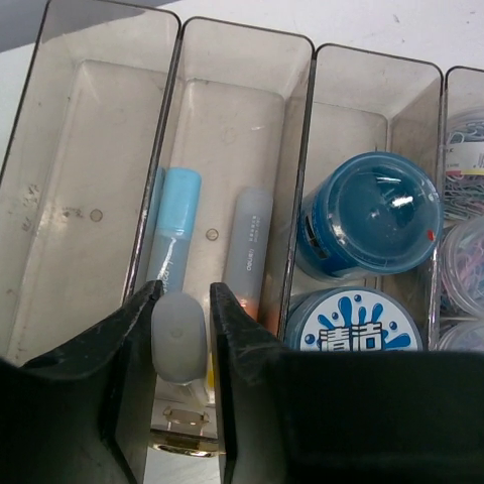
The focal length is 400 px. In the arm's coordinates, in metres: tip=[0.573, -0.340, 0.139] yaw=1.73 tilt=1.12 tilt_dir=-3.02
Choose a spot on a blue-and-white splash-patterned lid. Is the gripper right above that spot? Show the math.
Blue-and-white splash-patterned lid: pixel (354, 325)
Going straight down, the gripper lands at: (180, 311)
Offset right in the picture ~ 0.082 m
Offset up in the picture ~ -0.011 m
Picture right, in the arm's axes = (cos(yaw), sin(yaw)) = (cos(1.73), sin(1.73)) = (-0.159, 0.987)
Picture up, in the arm's axes = (-sin(yaw), cos(yaw)) = (-0.987, -0.159)
Move = offset right * picture right + offset up * picture up = 0.082 * (-0.159, 0.987) + (-0.011) * (-0.987, -0.159) = (-0.002, 0.083) m
Goal = tip + move = (0.573, -0.340) + (-0.002, 0.083) = (0.571, -0.257) m
Distance to move = sqrt((-0.002)**2 + 0.083**2) = 0.083 m
Lined up (within 0.02 m)? 0.083 >= 0.02, so no
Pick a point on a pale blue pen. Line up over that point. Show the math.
Pale blue pen: pixel (177, 217)
Going straight down, the gripper lands at: (180, 311)
Offset right in the picture ~ -0.002 m
Offset up in the picture ~ 0.057 m
Picture right, in the arm's axes = (cos(yaw), sin(yaw)) = (cos(1.73), sin(1.73)) = (-0.159, 0.987)
Picture up, in the arm's axes = (-sin(yaw), cos(yaw)) = (-0.987, -0.159)
Move = offset right * picture right + offset up * picture up = -0.002 * (-0.159, 0.987) + 0.057 * (-0.987, -0.159) = (-0.056, -0.011) m
Goal = tip + move = (0.573, -0.340) + (-0.056, -0.011) = (0.517, -0.351) m
Distance to move = sqrt((-0.056)**2 + (-0.011)**2) = 0.057 m
Lined up already (within 0.02 m)? 0.057 >= 0.02, so no
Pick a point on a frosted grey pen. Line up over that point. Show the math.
Frosted grey pen: pixel (248, 237)
Going straight down, the gripper lands at: (180, 311)
Offset right in the picture ~ 0.043 m
Offset up in the picture ~ 0.047 m
Picture right, in the arm's axes = (cos(yaw), sin(yaw)) = (cos(1.73), sin(1.73)) = (-0.159, 0.987)
Picture up, in the arm's axes = (-sin(yaw), cos(yaw)) = (-0.987, -0.159)
Move = offset right * picture right + offset up * picture up = 0.043 * (-0.159, 0.987) + 0.047 * (-0.987, -0.159) = (-0.053, 0.035) m
Goal = tip + move = (0.573, -0.340) + (-0.053, 0.035) = (0.520, -0.305) m
Distance to move = sqrt((-0.053)**2 + 0.035**2) = 0.064 m
Lined up already (within 0.02 m)? 0.064 >= 0.02, so no
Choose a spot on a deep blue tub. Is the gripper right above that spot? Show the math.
Deep blue tub: pixel (371, 214)
Going straight down, the gripper lands at: (180, 311)
Offset right in the picture ~ 0.095 m
Offset up in the picture ~ 0.043 m
Picture right, in the arm's axes = (cos(yaw), sin(yaw)) = (cos(1.73), sin(1.73)) = (-0.159, 0.987)
Picture up, in the arm's axes = (-sin(yaw), cos(yaw)) = (-0.987, -0.159)
Move = offset right * picture right + offset up * picture up = 0.095 * (-0.159, 0.987) + 0.043 * (-0.987, -0.159) = (-0.058, 0.087) m
Goal = tip + move = (0.573, -0.340) + (-0.058, 0.087) = (0.515, -0.253) m
Distance to move = sqrt((-0.058)**2 + 0.087**2) = 0.105 m
Lined up (within 0.02 m)? 0.105 >= 0.02, so no
